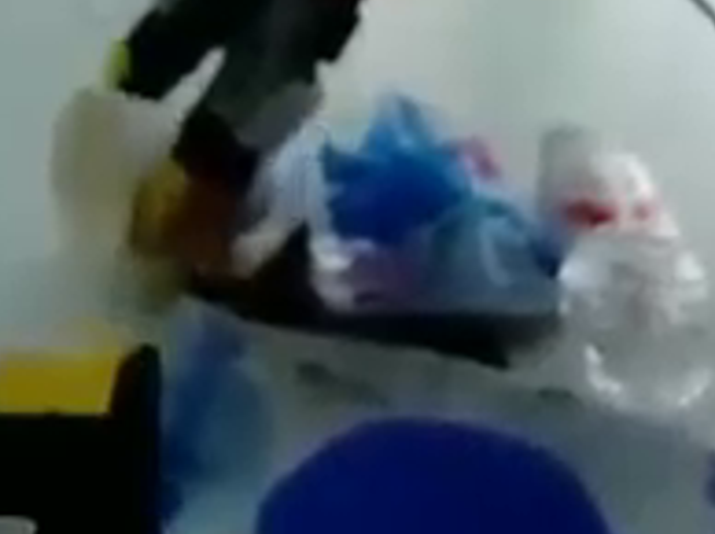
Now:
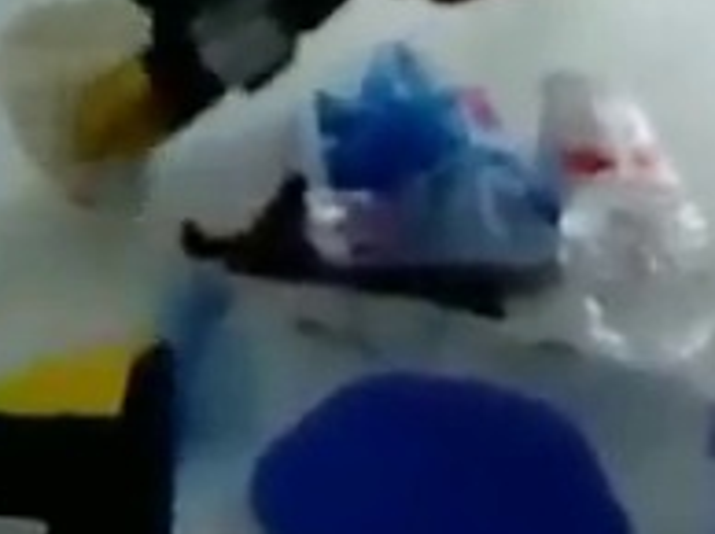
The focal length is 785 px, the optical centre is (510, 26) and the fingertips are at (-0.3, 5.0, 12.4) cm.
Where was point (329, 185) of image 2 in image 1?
[333, 234]
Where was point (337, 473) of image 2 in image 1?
[341, 514]
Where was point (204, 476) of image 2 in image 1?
[209, 513]
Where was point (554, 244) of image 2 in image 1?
[555, 295]
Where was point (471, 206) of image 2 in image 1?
[473, 256]
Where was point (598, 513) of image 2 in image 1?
out of view
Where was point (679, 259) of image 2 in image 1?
[678, 310]
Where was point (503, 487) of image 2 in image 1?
[503, 531]
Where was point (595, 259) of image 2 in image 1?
[595, 309]
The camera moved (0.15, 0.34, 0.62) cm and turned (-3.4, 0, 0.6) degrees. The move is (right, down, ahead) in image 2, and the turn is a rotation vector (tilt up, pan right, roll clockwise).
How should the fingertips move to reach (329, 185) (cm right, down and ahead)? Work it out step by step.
In image 1: (333, 234)
Lens distortion: small
Corrected for the turn = (333, 234) rotated by (3.4, 0, -0.6) degrees = (337, 187)
Shift in x = 337 − 329 = 8 px, too small to triangulate
Estimated depth ≈ 33.9 cm
Right of the camera ≈ -8.1 cm
Down from the camera ≈ 7.1 cm
Offset = (right, down, depth) − fingertips = (-8.1, 7.1, 33.9) − (-0.3, 5.0, 12.4) = (-7.8, 2.1, 21.5) cm
Between the fingers? no
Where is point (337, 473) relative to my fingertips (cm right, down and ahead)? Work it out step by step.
In image 1: (341, 514)
Lens distortion: too large to triangulate
Estimated depth ≈ 20.1 cm
Right of the camera ≈ -5.1 cm
Down from the camera ≈ 13.3 cm
Offset = (right, down, depth) − fingertips = (-5.1, 13.3, 20.1) − (-0.3, 5.0, 12.4) = (-4.8, 8.3, 7.7) cm
Between the fingers? no
